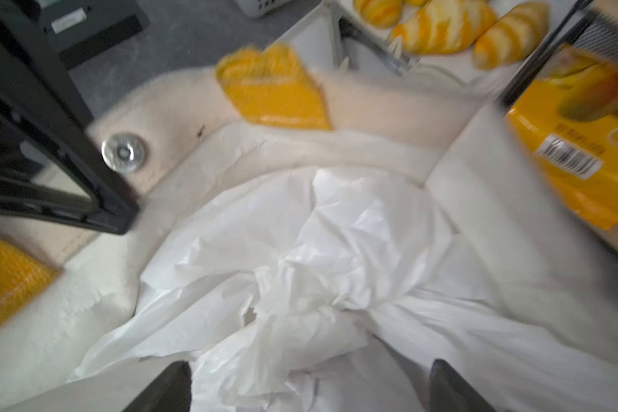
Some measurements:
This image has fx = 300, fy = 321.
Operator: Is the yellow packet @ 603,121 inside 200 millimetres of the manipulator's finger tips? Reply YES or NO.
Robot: NO
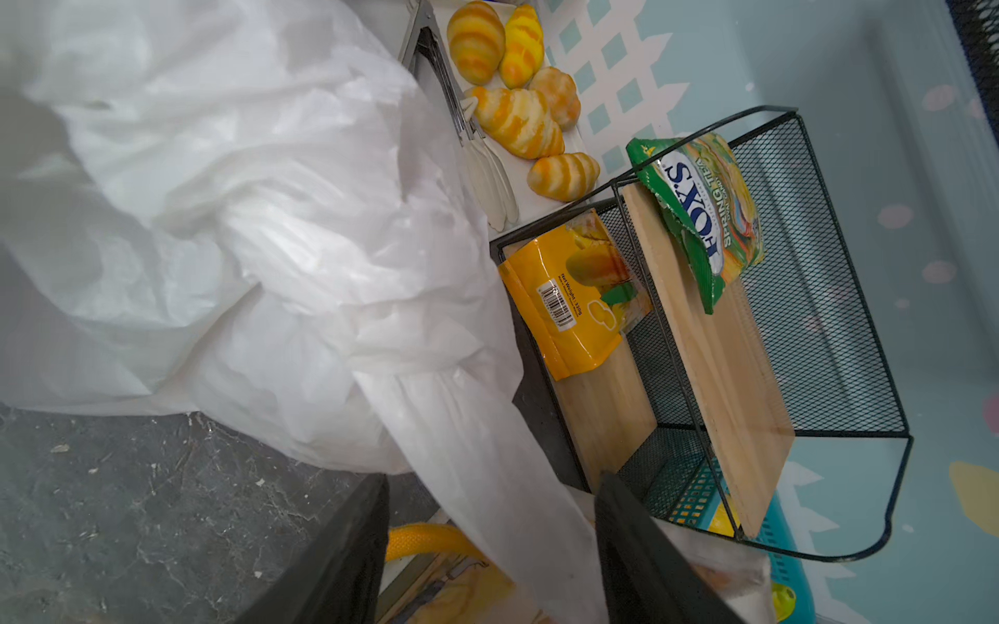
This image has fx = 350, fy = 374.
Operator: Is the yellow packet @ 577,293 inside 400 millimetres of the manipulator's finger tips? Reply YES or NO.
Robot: YES
